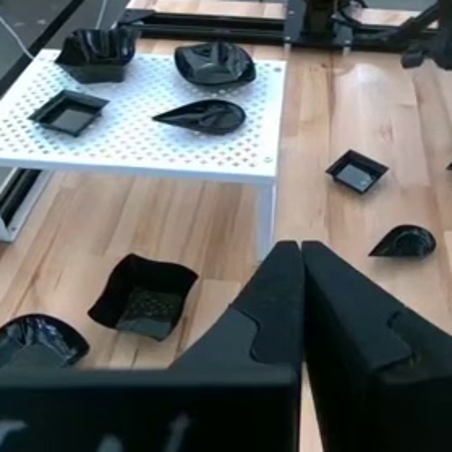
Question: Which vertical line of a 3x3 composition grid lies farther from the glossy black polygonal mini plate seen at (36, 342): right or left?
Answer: right

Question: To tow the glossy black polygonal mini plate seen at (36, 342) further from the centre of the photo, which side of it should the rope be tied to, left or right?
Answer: left

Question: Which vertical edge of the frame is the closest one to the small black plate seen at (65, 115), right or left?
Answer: left

